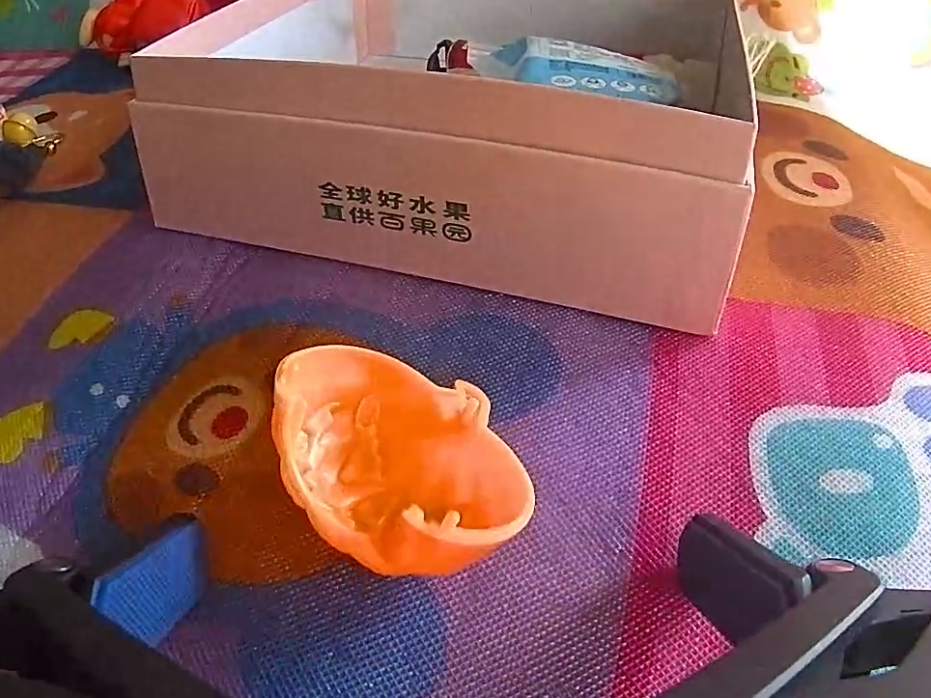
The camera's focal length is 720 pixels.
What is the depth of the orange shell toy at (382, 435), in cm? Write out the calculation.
Physical span ≈ 5.1 cm
Opposite edges: (334, 344), (455, 573)
Apparent span = √((455 − 334)² + (573 − 344)²) = 259 px
Distance = focal length × physical span / apparent span = 720 × 5.1 / 259 = 14.2 cm
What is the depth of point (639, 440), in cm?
17.8
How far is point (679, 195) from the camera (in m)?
0.180
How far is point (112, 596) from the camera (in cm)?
9.1
